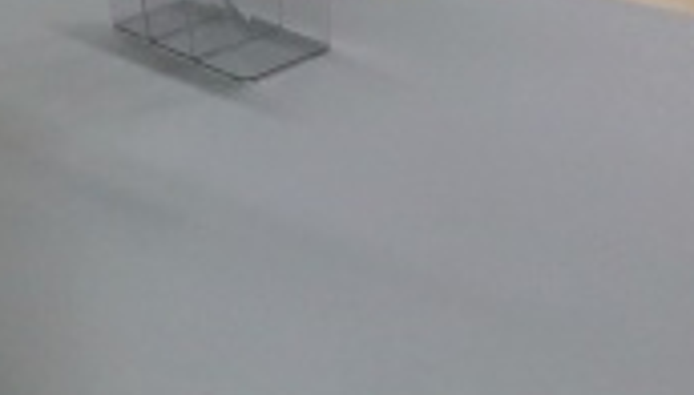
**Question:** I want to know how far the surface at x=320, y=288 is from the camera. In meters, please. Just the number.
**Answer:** 0.283

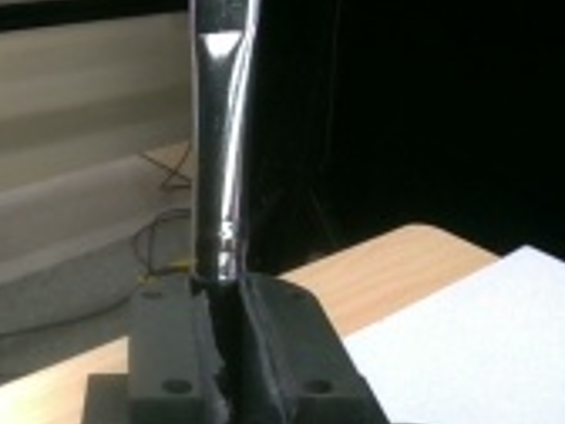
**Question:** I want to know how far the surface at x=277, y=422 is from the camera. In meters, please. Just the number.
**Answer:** 0.079

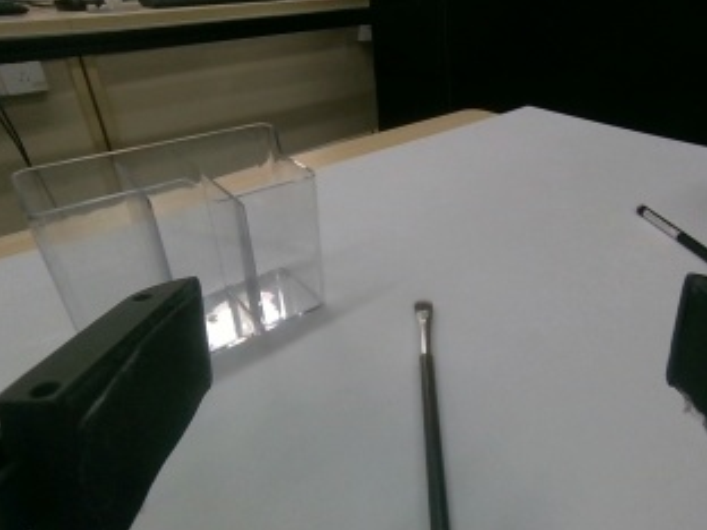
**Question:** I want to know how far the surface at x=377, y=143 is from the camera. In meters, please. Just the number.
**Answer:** 0.633

